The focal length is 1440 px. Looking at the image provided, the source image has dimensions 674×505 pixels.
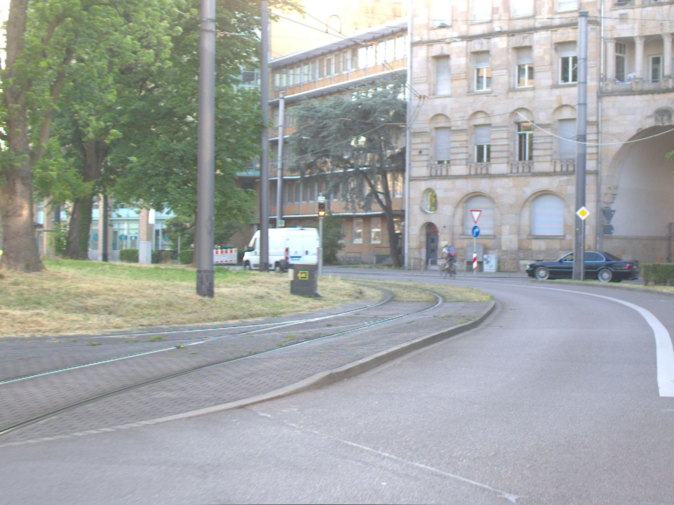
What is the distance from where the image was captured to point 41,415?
13.1m

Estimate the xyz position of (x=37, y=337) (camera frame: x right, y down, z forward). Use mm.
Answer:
(-4801, 1355, 23095)

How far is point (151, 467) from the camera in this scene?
33.1ft

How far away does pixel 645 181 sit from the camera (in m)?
79.3

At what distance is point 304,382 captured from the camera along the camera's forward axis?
52.0 feet

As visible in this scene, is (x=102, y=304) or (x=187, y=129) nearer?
(x=102, y=304)

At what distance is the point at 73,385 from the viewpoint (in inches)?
629

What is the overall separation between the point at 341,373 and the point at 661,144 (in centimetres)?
6459

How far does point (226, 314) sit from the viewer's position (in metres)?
28.6

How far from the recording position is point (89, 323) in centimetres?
2466

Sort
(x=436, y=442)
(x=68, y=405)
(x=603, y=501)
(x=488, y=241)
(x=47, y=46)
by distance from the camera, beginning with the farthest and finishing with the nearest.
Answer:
(x=488, y=241) → (x=47, y=46) → (x=68, y=405) → (x=436, y=442) → (x=603, y=501)

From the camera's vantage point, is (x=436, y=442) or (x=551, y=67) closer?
(x=436, y=442)

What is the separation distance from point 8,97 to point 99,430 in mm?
24303

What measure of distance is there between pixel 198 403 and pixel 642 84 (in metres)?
66.3

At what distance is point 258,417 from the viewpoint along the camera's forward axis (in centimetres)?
1317

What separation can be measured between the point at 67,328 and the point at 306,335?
413 centimetres

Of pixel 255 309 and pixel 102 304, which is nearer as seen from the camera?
pixel 102 304

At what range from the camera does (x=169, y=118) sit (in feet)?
193

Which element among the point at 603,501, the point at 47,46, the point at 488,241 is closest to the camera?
the point at 603,501

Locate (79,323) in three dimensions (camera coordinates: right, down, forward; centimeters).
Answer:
(-440, 121, 2462)

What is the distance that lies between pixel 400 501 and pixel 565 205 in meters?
71.9

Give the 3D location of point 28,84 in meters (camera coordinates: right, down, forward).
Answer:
(-7.52, -4.07, 35.02)

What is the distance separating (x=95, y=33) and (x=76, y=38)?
0.57m
